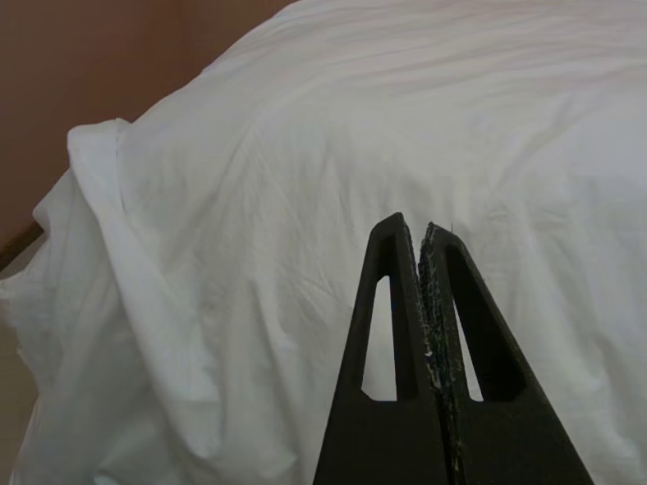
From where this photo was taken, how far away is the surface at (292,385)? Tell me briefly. Close to 52.7 cm.
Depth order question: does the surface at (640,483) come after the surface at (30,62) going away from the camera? no
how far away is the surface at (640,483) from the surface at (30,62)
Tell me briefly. About 168.4 cm.
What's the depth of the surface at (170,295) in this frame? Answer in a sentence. It's about 55.5 cm away.
